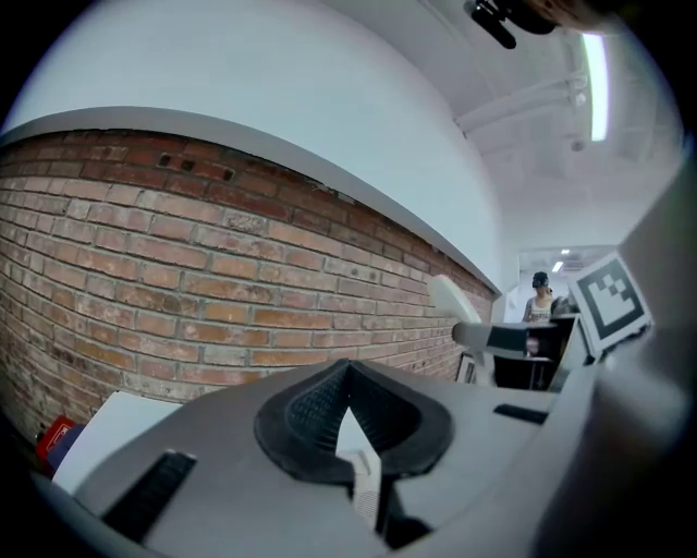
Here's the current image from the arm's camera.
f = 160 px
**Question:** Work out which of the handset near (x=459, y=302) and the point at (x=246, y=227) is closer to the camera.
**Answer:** The handset near (x=459, y=302) is closest.

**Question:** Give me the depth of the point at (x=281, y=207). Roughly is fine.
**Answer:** 43 cm or so.

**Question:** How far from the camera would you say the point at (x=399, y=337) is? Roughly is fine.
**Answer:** 71 cm from the camera.

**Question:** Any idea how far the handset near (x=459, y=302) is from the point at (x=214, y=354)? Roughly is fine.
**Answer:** It comes to 53 cm.

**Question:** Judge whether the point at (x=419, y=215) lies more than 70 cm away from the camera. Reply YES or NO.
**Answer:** NO.

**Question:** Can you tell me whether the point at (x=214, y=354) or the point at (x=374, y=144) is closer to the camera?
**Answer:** The point at (x=214, y=354).

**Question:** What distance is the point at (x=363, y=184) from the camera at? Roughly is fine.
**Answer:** Looks like 43 cm.

